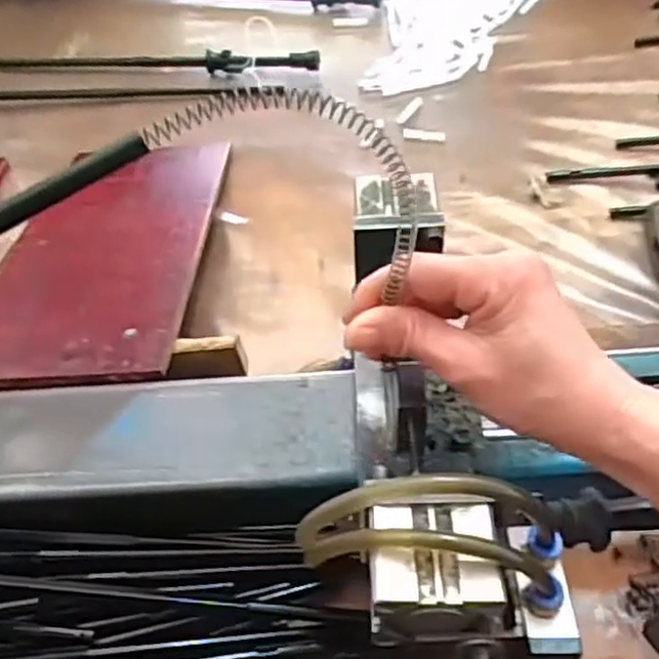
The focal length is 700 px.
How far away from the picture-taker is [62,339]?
0.482 metres

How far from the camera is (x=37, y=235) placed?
0.612 meters

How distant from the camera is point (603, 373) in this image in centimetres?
29.2

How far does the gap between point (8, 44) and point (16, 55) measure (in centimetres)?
3.8

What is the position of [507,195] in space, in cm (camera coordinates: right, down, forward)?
(16.8, -12.7, 66.1)

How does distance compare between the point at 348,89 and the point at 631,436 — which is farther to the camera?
the point at 348,89

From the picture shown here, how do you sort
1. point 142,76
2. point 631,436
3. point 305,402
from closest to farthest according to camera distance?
point 631,436
point 305,402
point 142,76

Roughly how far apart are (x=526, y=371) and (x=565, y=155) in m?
0.467

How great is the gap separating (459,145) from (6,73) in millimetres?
562

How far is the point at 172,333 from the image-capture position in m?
0.490

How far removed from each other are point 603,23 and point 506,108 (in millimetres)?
217

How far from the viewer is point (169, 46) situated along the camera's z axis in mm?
878

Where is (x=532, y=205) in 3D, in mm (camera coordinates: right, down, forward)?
(189, -115, 652)

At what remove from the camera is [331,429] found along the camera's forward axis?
0.412m

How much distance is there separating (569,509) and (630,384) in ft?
0.253

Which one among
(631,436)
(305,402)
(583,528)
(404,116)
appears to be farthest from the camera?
(404,116)

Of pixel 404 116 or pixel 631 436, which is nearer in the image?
pixel 631 436

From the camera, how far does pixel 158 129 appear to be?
75.5 centimetres

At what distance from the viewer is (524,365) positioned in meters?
0.287

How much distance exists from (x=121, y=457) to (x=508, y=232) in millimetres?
392

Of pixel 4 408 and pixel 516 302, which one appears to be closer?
pixel 516 302

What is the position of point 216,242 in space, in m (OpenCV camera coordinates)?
(-0.105, -0.081, 0.649)

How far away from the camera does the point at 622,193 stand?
665 millimetres
